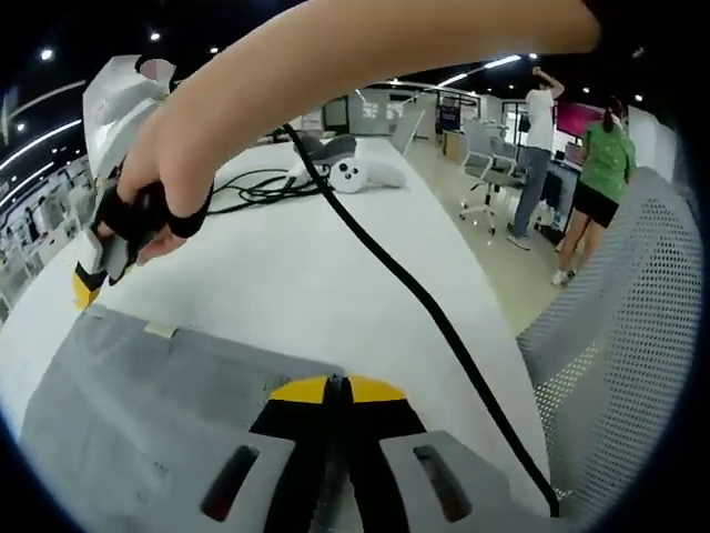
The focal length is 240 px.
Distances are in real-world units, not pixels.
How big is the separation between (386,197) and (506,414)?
0.340 metres

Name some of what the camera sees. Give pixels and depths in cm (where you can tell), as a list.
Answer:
- small white tag (161, 329): 14.8 cm
- grey mesh chair (627, 333)
- black cable (426, 300)
- white controller (356, 176): 37.2 cm
- white table (300, 278): 20.3 cm
- grey towel (166, 411): 9.3 cm

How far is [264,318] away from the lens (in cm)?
16.5

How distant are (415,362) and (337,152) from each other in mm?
502

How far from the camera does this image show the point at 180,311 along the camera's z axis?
16.8cm

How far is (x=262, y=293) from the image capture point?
0.614 feet

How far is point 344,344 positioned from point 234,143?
13.0 centimetres

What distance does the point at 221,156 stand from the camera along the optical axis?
88mm

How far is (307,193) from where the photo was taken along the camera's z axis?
0.378 meters

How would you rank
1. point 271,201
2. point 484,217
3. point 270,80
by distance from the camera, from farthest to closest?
point 484,217, point 271,201, point 270,80

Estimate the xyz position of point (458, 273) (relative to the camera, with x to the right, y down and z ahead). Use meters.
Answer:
(0.105, 0.003, 0.203)

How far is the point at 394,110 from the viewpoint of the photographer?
4.838 metres

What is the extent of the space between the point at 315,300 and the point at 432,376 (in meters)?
0.102

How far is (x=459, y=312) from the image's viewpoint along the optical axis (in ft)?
0.539

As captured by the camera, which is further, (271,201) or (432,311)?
(271,201)

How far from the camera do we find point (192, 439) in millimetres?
83

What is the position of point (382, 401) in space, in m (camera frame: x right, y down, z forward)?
(0.014, 0.053, 0.084)

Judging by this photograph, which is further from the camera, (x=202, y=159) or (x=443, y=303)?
(x=443, y=303)
